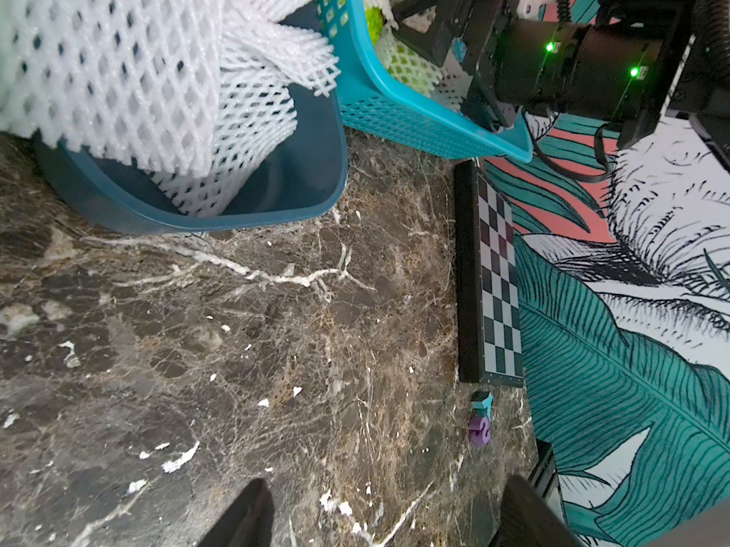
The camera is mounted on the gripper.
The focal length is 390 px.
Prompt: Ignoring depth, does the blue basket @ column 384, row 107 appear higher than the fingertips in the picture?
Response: yes

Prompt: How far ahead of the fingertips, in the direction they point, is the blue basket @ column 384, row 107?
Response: roughly 24.6 cm

